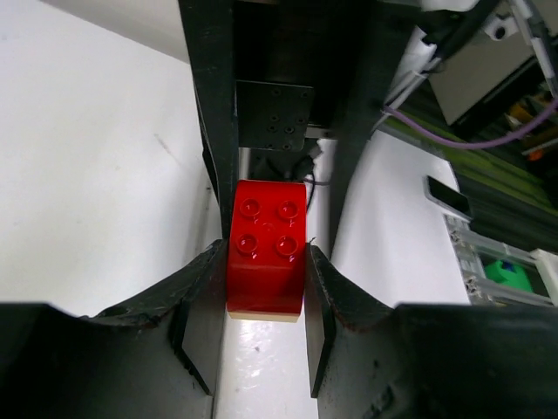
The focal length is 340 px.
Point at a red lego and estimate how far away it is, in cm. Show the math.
Pixel: (268, 231)
Opposite edges: (263, 317), (270, 182)
Apparent span = √((270 - 263)² + (317 - 182)²) = 135 px
True span ≈ 6.0 cm
Depth = focal length × true span / apparent span = 340 × 6.0 / 135 = 15.1 cm
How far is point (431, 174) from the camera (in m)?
0.88
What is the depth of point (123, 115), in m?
0.54
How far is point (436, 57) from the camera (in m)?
0.46
